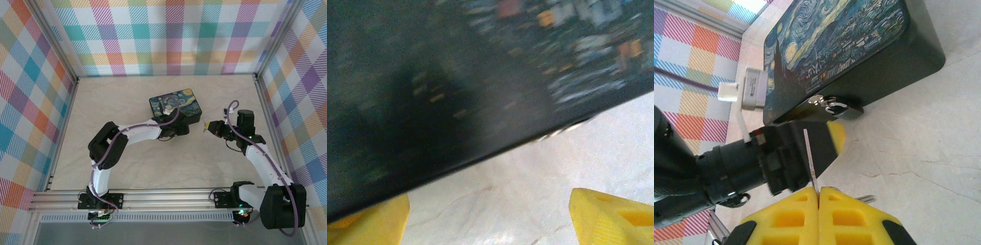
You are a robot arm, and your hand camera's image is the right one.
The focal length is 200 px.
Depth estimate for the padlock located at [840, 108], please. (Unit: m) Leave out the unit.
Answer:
0.254
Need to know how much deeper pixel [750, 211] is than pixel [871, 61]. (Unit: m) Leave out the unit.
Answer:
0.313
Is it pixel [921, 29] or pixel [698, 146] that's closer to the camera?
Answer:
pixel [921, 29]
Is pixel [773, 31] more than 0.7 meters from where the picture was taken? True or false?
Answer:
False.
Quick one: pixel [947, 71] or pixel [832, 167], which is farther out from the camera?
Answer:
pixel [832, 167]
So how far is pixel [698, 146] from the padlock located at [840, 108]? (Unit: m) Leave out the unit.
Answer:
0.696
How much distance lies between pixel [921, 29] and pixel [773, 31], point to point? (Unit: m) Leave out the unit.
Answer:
0.257
